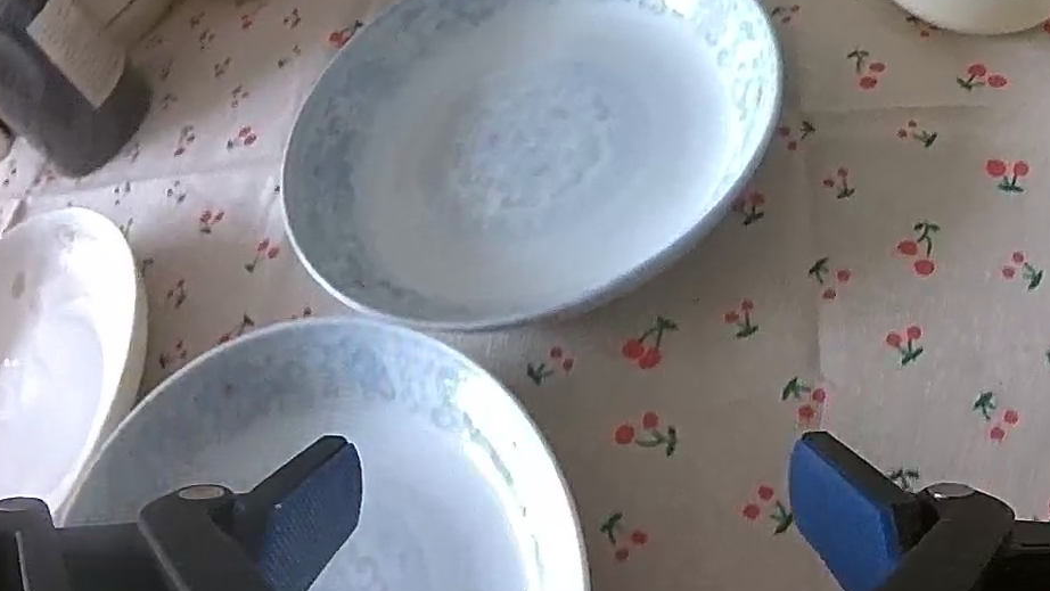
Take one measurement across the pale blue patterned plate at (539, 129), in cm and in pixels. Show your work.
True size ~ 17.0 cm
Opposite edges: (289, 231), (775, 36)
Size in the image = sqrt((775 - 289)**2 + (231 - 36)**2) = 524 px
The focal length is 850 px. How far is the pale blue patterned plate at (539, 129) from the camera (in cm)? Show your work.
Depth = focal length * true size / size in the image = 850 * 17.0 / 524 = 27.6 cm
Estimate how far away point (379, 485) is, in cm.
23.1
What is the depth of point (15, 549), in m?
0.073
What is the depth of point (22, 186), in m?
0.396
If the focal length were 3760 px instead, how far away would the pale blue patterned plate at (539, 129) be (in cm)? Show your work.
Depth = focal length * true size / size in the image = 3760 * 17.0 / 524 = 122.0 cm
